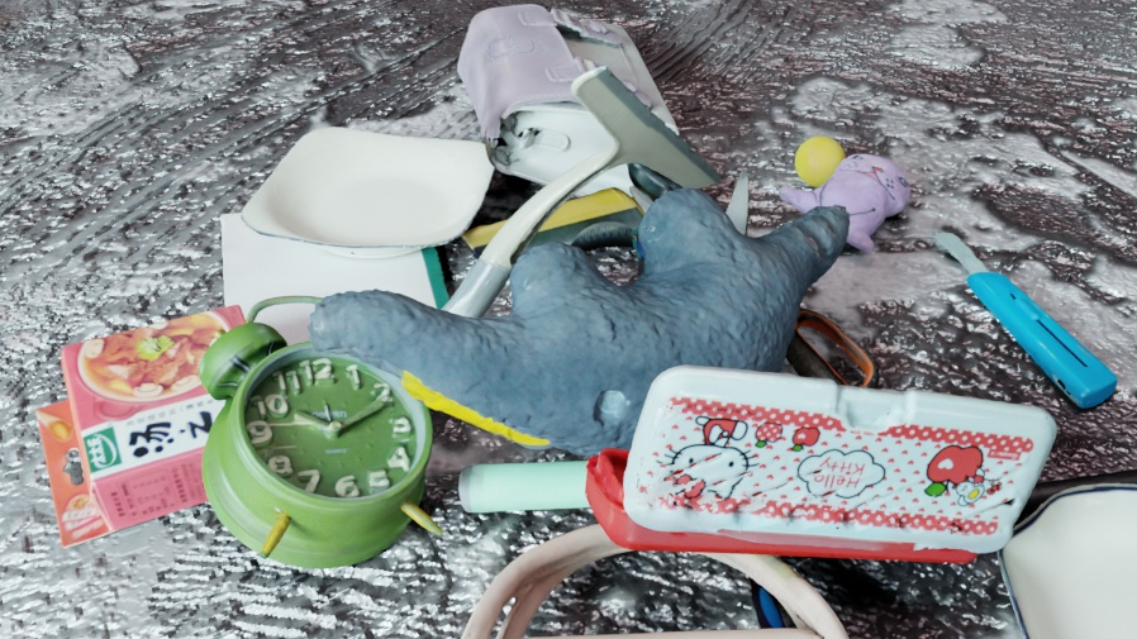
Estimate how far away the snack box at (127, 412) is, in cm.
66.6
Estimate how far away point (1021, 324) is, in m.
0.775
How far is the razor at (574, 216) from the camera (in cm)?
84.5
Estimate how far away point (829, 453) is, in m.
0.508
